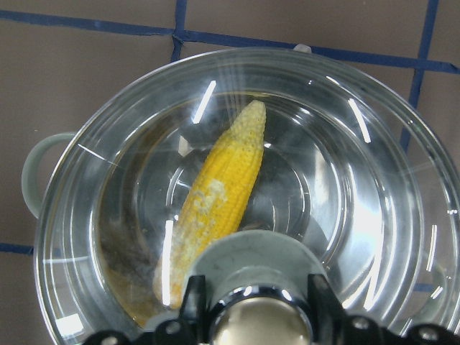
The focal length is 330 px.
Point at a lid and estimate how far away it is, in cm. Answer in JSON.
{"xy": [149, 157], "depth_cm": 24.7}
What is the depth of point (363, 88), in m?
0.195
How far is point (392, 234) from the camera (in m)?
0.230
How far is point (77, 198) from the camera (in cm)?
20.9
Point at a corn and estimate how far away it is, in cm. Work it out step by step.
Pixel: (216, 201)
Edge pixels: (171, 306), (260, 101)
Size in pixels = √((260 − 171)² + (306 − 101)²) = 223 px
True size ≈ 16.3 cm
Depth = focal length × true size / size in pixels = 330 × 16.3 / 223 = 24.1 cm
